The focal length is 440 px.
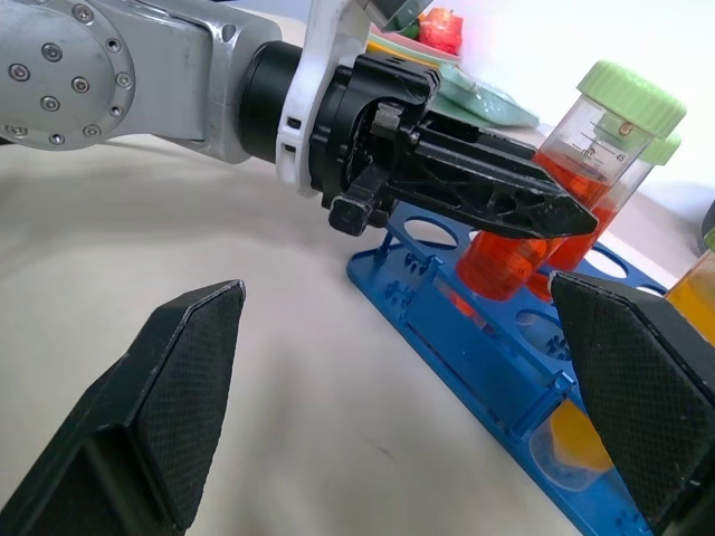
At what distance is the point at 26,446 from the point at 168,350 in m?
0.099

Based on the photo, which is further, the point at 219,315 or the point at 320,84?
the point at 320,84

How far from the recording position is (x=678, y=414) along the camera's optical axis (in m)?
0.062

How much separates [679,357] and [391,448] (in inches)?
4.74

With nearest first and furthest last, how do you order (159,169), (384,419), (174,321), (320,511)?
1. (174,321)
2. (320,511)
3. (384,419)
4. (159,169)

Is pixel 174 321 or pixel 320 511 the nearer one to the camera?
pixel 174 321

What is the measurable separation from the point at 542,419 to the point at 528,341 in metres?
0.030

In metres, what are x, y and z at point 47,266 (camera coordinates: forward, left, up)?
(0.179, 0.127, 0.000)

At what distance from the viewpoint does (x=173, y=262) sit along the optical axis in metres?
0.202

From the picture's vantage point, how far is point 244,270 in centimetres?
21.4

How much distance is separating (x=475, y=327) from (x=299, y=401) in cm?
7.7

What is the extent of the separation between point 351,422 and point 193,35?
0.490 ft

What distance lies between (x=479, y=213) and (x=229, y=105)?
101 millimetres

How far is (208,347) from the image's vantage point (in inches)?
3.14

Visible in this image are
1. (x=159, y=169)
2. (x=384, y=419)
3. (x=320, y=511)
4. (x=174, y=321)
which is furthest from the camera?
(x=159, y=169)

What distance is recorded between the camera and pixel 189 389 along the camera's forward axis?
0.071 m

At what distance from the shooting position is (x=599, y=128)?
155 millimetres

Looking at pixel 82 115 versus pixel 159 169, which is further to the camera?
pixel 159 169

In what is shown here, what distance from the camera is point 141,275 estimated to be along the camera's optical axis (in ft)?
0.624

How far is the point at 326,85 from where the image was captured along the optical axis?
0.507ft

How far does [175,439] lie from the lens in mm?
66

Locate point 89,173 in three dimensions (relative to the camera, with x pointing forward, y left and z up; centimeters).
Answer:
(23.6, 14.4, 5.0)

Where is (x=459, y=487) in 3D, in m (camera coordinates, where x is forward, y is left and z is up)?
(0.161, -0.039, -0.082)
